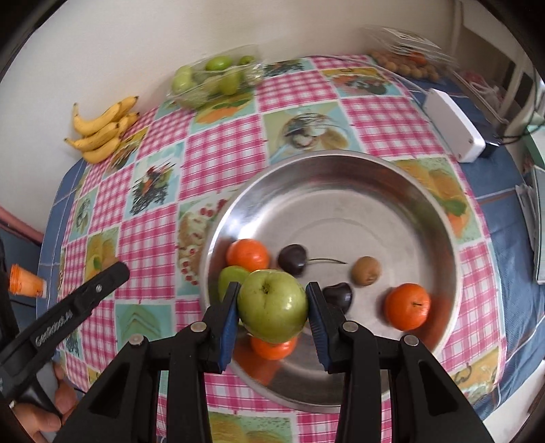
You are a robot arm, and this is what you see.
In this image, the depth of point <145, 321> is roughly 21.4 cm.
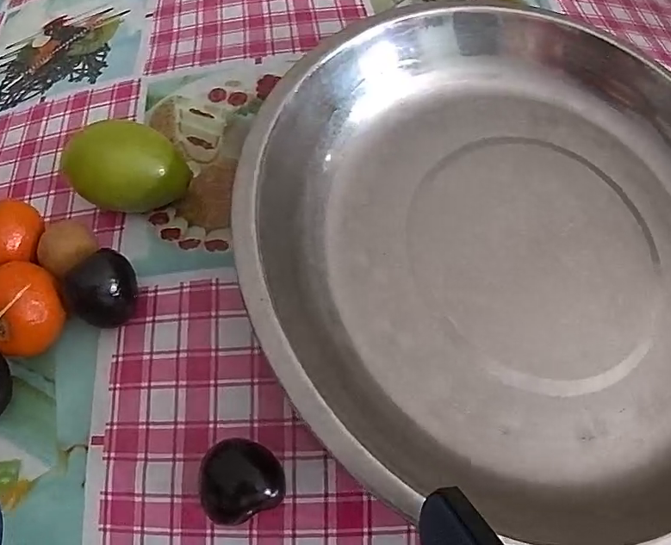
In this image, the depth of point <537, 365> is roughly 18.6 cm.
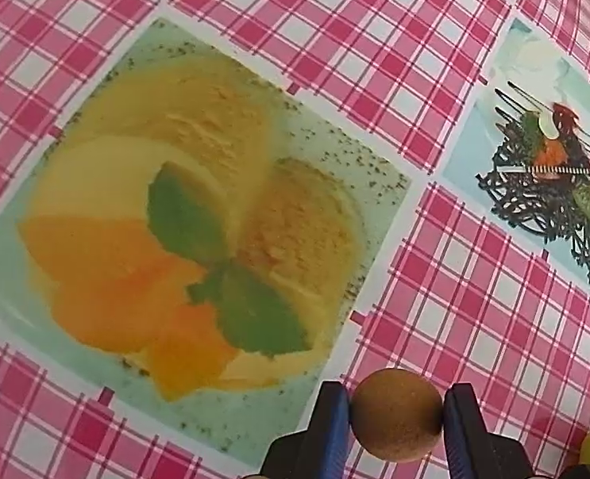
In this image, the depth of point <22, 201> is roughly 13.9 cm.
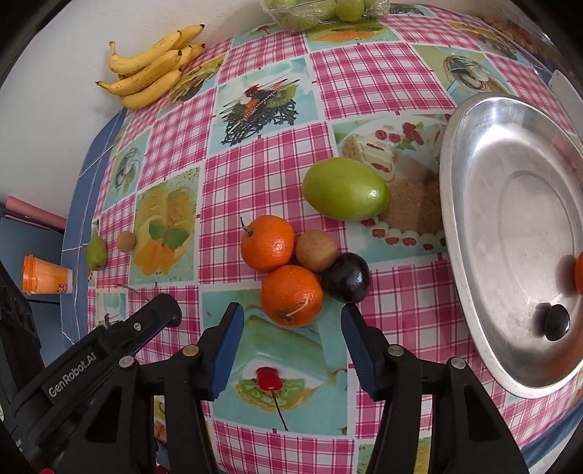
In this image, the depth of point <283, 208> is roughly 16.8 cm.
